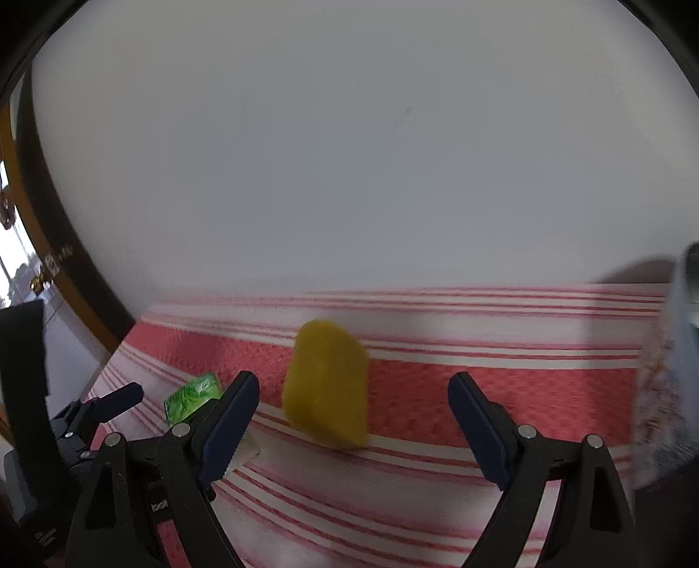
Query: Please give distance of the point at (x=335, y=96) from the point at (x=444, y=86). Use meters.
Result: It comes to 0.077 meters.
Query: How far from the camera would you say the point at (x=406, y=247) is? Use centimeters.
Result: I'd say 23.0 centimeters.
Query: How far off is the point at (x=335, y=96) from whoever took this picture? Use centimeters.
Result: I'd say 15.2 centimeters.
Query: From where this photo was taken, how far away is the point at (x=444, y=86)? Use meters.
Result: 0.127 meters.
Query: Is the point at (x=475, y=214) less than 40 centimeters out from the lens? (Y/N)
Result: Y
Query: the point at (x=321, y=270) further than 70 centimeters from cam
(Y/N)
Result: N
